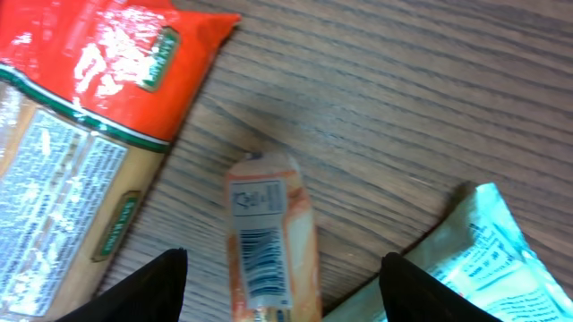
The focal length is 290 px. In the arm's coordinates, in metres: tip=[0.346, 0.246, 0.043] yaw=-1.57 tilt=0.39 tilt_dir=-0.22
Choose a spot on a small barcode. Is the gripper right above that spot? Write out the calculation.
Small barcode: pixel (261, 249)
Going straight down, the gripper lands at: (283, 266)
Gap right in the picture: about -0.007 m
Gap up in the picture: about 0.006 m
Picture right, in the arm's axes = (cos(yaw), sin(yaw)) = (cos(-1.57), sin(-1.57)) = (0.001, -1.000)
Picture up, in the arm's axes = (-sin(yaw), cos(yaw)) = (1.000, 0.001)
Move = gap right * picture right + gap up * picture up = -0.007 * (0.001, -1.000) + 0.006 * (1.000, 0.001) = (0.006, 0.007) m
Goal = tip + move = (0.346, 0.246) + (0.006, 0.007) = (0.352, 0.253) m
Length of the move = sqrt(0.006^2 + 0.007^2) = 0.009 m
Lined up (within 0.02 m)? 0.009 < 0.02, so yes
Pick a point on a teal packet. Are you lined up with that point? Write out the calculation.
Teal packet: pixel (476, 255)
Going straight down, the gripper lands at: (283, 266)
Gap right in the picture: about 0.083 m
Gap up in the picture: about -0.006 m (measured in the arm's xy plane; from this camera angle, the point appears above the landing spot)
Picture right, in the arm's axes = (cos(yaw), sin(yaw)) = (cos(-1.57), sin(-1.57)) = (0.001, -1.000)
Picture up, in the arm's axes = (-sin(yaw), cos(yaw)) = (1.000, 0.001)
Move = gap right * picture right + gap up * picture up = 0.083 * (0.001, -1.000) + (-0.006) * (1.000, 0.001) = (-0.006, -0.083) m
Goal = tip + move = (0.346, 0.246) + (-0.006, -0.083) = (0.340, 0.163) m
Length of the move = sqrt((-0.006)^2 + (-0.083)^2) = 0.083 m
Lined up (within 0.02 m)? 0.083 >= 0.02, so no
